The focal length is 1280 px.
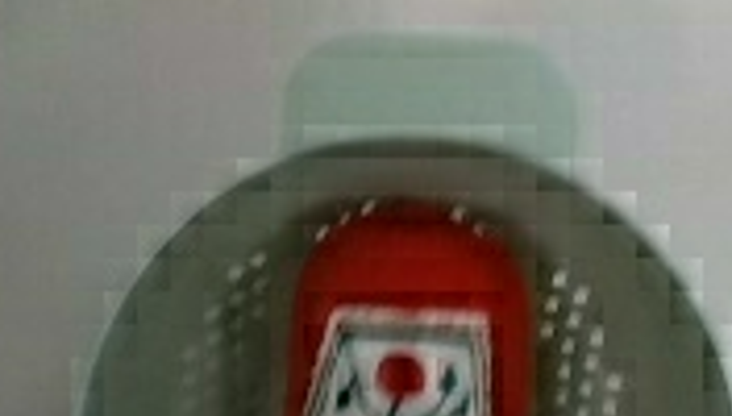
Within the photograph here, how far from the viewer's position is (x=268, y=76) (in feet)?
1.302

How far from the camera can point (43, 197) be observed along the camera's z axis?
387 mm

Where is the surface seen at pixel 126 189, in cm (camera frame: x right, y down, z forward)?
(-7.3, -0.6, 38.9)

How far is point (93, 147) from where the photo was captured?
39.0 centimetres

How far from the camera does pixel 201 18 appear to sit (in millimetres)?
398

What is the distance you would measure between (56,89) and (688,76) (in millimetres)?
195

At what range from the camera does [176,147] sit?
391mm

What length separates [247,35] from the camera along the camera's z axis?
0.398m

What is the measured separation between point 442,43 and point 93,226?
121 millimetres

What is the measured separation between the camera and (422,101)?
0.395 meters

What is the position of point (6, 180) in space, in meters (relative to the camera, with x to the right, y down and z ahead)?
(-0.109, -0.008, 0.386)

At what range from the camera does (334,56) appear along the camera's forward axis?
0.399 m

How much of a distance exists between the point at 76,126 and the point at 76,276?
0.046m

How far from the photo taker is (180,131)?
39.2 cm

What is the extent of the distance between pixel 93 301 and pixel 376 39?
0.388ft

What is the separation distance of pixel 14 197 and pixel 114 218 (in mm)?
31

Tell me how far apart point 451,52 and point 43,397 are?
6.41 inches

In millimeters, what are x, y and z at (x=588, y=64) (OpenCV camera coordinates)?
(69, -44, 406)
